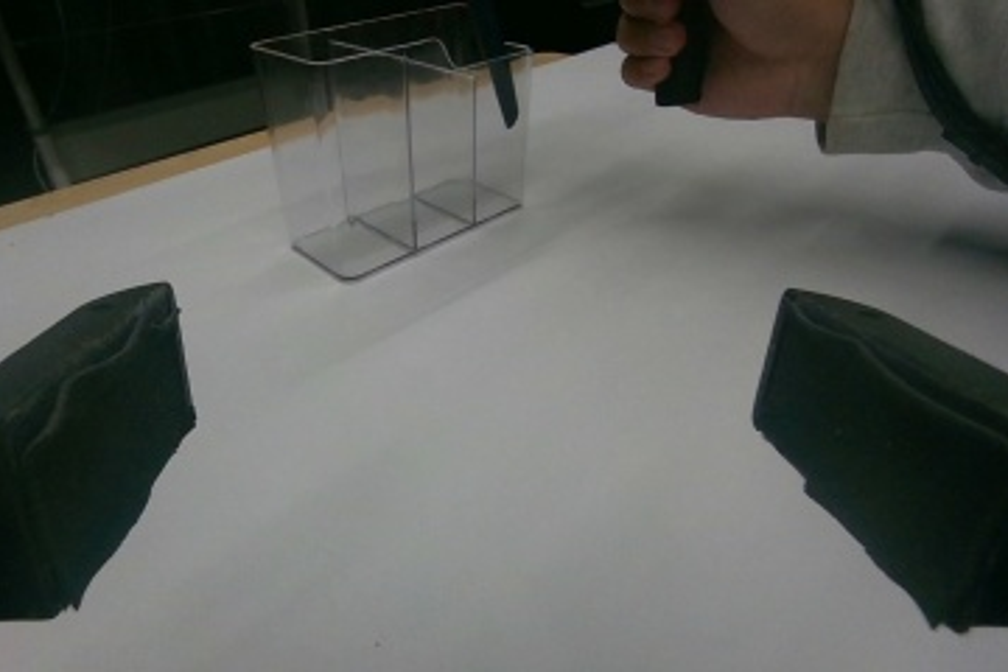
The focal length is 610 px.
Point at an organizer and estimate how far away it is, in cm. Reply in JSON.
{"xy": [396, 147], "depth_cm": 27.8}
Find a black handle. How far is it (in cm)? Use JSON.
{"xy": [679, 91], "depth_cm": 30.7}
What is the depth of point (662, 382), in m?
0.232
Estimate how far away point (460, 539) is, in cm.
17.9
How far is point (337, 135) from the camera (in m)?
0.259
